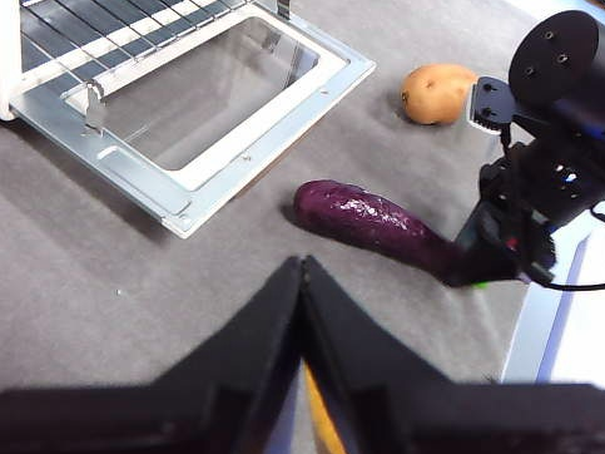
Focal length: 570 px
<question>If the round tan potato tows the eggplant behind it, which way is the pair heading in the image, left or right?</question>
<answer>right</answer>
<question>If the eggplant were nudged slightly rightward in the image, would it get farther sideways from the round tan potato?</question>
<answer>no</answer>
